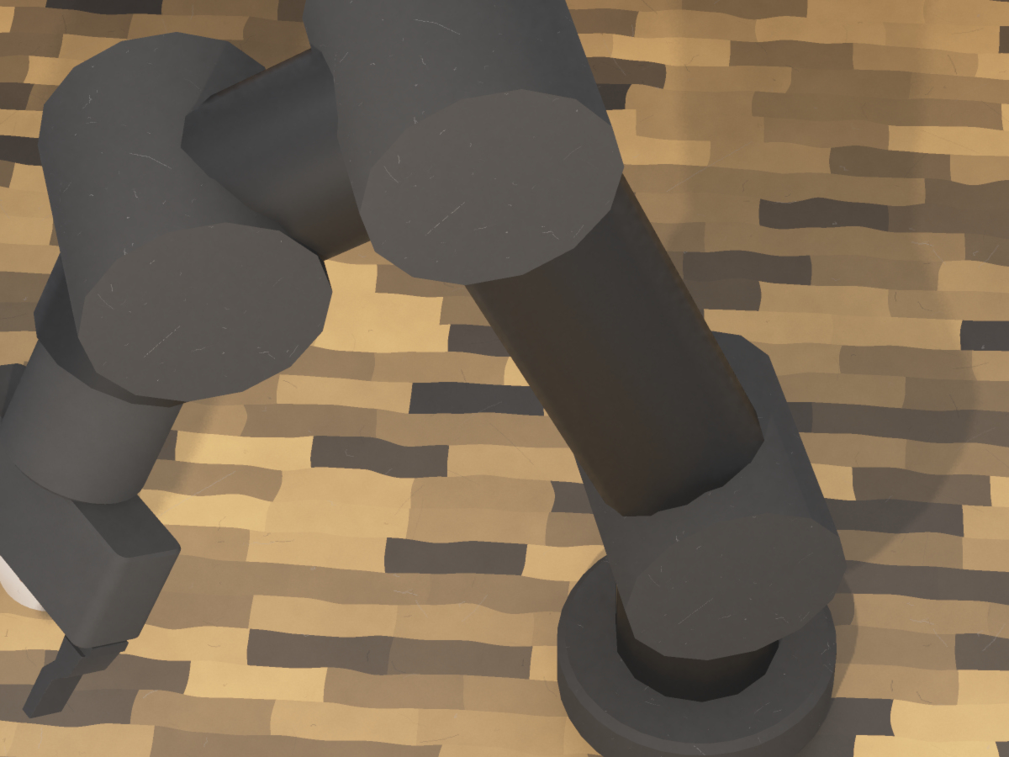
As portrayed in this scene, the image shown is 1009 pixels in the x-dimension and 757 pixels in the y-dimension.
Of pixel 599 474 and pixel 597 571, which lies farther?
pixel 597 571

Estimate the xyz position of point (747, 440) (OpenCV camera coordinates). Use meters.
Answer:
(0.109, 0.028, 1.516)

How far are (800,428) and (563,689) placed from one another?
0.222 metres

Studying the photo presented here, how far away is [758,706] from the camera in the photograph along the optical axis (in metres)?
1.626

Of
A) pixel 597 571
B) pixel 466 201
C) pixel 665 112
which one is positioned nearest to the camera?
pixel 466 201

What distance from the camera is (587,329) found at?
140.3cm

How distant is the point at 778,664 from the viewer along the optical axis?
164.2 cm

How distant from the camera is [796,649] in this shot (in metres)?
1.647

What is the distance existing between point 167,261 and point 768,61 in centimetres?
70.1

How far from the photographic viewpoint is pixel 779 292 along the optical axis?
184.9cm

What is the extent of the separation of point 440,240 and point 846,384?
0.532 meters

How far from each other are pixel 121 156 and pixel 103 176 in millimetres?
11

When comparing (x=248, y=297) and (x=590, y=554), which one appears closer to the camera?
(x=248, y=297)

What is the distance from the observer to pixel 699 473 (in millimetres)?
1497

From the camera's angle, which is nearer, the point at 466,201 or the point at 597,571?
the point at 466,201

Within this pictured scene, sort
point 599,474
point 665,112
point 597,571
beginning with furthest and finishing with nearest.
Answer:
point 665,112 → point 597,571 → point 599,474

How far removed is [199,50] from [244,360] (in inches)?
5.15

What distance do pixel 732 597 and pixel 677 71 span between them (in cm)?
50.8

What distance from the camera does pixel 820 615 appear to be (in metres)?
1.661

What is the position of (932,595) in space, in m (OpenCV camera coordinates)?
(0.217, 0.110, 1.711)

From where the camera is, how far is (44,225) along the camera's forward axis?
1891mm

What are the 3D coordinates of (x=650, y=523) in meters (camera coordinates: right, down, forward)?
(0.065, 0.065, 1.515)

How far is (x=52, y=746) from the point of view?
1660mm
